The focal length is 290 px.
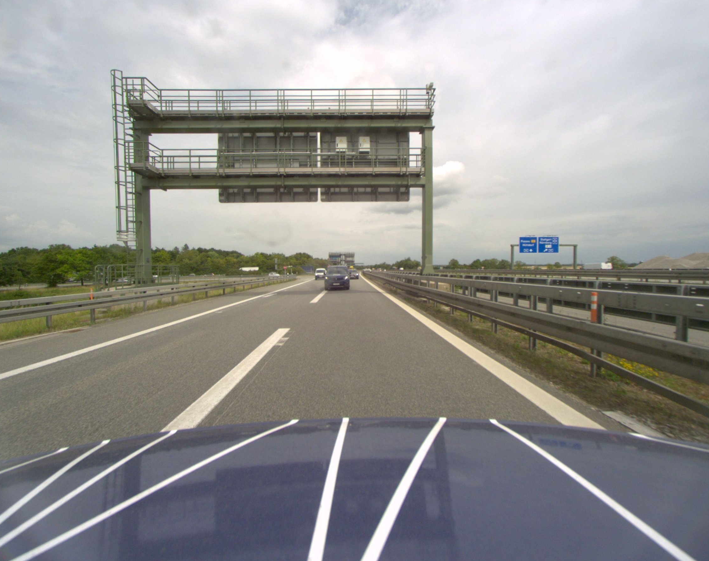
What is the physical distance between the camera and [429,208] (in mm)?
14491

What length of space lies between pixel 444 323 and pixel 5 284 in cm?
12073

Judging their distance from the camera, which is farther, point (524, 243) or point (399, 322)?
point (524, 243)

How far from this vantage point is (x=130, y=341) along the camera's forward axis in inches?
277

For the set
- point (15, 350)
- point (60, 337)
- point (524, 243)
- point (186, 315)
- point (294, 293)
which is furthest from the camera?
point (524, 243)

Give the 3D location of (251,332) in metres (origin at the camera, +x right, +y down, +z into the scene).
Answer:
(-2.80, 1.41, 7.75)

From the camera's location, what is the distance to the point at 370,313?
10.5 meters

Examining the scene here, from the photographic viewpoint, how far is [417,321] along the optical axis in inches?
340

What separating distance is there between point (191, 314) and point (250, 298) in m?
6.29

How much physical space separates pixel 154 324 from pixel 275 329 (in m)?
4.63

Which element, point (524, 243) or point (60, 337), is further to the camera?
point (524, 243)

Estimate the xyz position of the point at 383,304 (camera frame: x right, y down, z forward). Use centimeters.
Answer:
(123, 107, 1266)

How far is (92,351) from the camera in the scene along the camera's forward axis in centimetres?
622

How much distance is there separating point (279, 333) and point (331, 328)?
1.42 metres

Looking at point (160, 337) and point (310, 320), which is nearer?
point (160, 337)

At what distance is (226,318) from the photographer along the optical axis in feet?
33.2

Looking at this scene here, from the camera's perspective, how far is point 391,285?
21559 mm

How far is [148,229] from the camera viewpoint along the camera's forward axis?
14447 mm

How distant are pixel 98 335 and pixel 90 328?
1.81 m

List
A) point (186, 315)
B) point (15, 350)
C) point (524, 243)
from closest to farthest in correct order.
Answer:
point (15, 350)
point (186, 315)
point (524, 243)

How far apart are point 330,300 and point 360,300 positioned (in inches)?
61.5

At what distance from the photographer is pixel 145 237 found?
14.3 meters

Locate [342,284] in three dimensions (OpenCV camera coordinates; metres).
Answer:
(-0.89, 0.29, 20.25)
